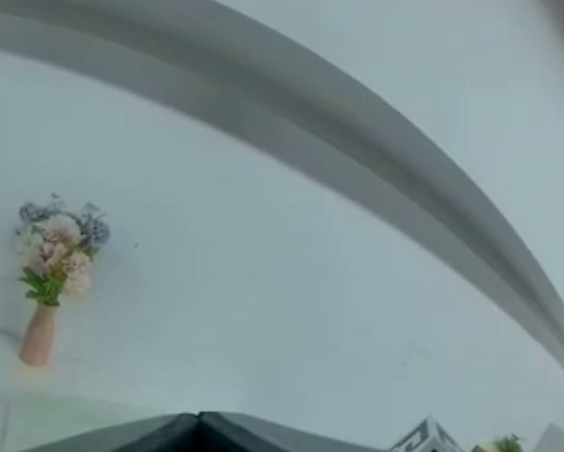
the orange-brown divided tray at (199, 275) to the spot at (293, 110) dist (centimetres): Not visible
distance between the pink vase at (37, 335) and the spot at (126, 137) (centimetres): 43.8
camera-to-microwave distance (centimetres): Not found
